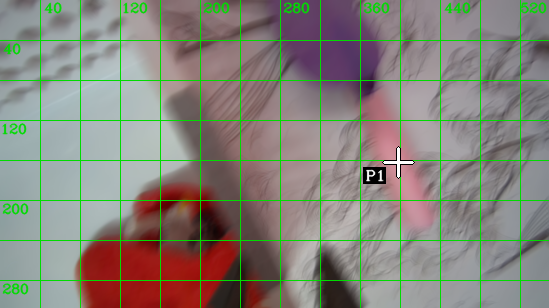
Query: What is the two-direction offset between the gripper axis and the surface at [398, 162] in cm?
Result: right: 7.8 cm and up: 1.2 cm
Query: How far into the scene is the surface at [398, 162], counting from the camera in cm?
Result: 14.5 cm
